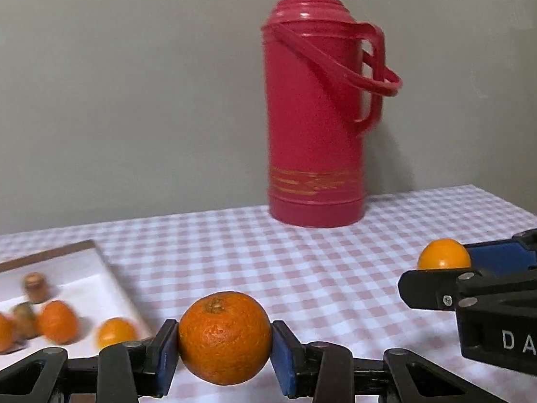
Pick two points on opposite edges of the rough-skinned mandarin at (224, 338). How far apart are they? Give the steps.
True size ≈ 3.8 cm
Endpoints: (221, 292), (229, 385)
Apparent size = √((229 − 221)² + (385 − 292)²) = 93 px
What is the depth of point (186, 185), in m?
0.619
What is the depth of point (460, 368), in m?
0.226
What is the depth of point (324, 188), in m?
0.483
